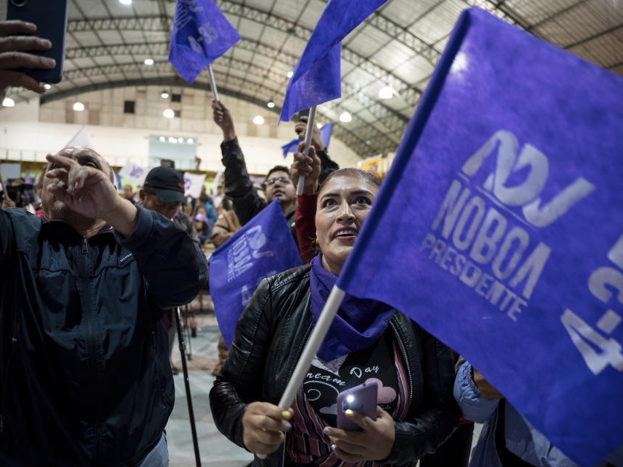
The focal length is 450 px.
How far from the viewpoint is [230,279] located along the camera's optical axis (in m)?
2.43

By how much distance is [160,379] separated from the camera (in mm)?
1465

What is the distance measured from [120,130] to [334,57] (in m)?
24.7

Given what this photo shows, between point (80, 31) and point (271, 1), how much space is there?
23.8 ft

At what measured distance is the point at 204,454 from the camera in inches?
126

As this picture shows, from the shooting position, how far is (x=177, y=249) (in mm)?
1359

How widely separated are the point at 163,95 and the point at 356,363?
986 inches

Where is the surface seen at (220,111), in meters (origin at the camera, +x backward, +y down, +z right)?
(-2.70, -0.74, -0.54)

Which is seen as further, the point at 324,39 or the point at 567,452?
the point at 324,39

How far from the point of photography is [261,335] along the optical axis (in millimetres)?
1371

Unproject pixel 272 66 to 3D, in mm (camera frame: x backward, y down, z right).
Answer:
(-20816, -7757, -1793)

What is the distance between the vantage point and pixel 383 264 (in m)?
0.89

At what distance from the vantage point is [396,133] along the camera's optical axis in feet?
68.2

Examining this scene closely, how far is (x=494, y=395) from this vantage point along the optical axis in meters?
1.19

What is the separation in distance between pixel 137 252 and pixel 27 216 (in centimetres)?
44

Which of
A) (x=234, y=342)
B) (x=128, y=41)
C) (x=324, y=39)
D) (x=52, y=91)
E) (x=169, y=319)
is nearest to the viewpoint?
(x=234, y=342)

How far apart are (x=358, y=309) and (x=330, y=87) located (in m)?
1.20

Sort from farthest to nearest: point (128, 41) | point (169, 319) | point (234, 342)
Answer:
point (128, 41)
point (169, 319)
point (234, 342)

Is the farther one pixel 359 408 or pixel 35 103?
pixel 35 103

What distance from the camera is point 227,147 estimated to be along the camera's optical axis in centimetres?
271

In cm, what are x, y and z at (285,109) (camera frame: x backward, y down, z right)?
(-219, -61, -13)

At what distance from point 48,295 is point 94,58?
23.3 meters
